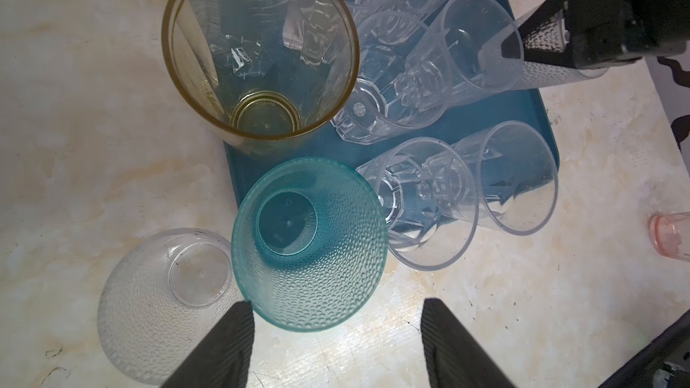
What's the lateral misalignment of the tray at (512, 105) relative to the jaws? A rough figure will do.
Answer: Right 23 cm
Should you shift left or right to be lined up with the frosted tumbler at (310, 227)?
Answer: Left
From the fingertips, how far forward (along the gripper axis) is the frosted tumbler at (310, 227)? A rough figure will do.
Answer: 13 cm
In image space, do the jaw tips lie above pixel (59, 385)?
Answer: Yes
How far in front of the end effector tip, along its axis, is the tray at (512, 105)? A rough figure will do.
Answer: 28 cm
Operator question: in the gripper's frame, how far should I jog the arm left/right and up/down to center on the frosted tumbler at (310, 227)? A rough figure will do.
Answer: Left 2 cm; down 7 cm
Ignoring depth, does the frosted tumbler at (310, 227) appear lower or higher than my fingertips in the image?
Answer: Higher
